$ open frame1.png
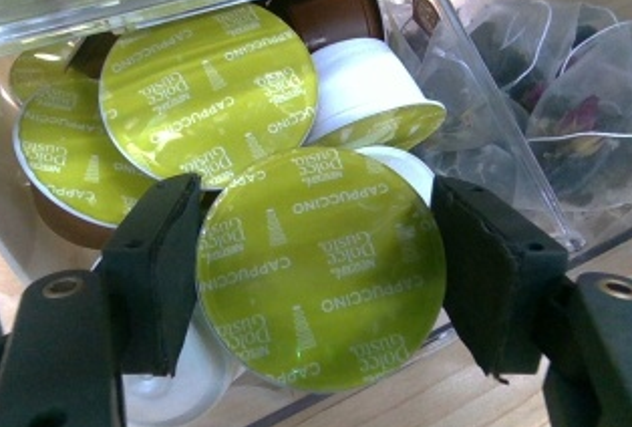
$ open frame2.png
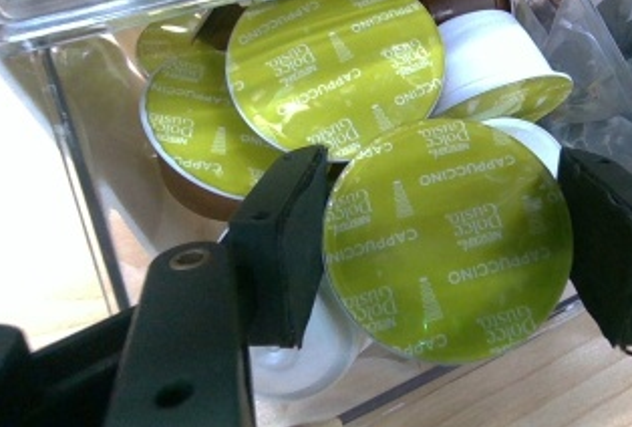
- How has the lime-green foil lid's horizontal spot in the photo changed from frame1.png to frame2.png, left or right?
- Right
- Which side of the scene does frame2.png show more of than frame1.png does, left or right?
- Left
